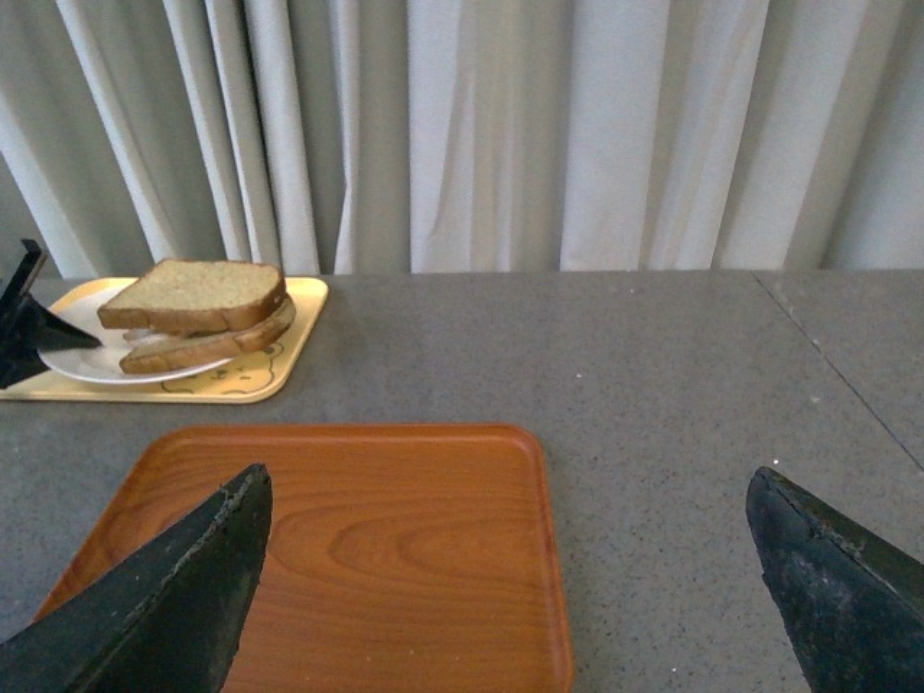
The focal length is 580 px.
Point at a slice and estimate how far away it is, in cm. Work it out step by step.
Pixel: (184, 295)
Opposite edges: (118, 294), (282, 299)
Size in pixels = √((282 − 118)² + (299 − 294)²) = 164 px
Real size ≈ 15.7 cm
Distance from the camera = focal length × real size / size in pixels = 580 × 15.7 / 164 = 55.5 cm
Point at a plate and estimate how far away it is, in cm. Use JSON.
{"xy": [81, 364], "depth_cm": 53.2}
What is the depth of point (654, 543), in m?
0.38
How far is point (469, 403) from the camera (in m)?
0.50
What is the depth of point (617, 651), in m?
0.32
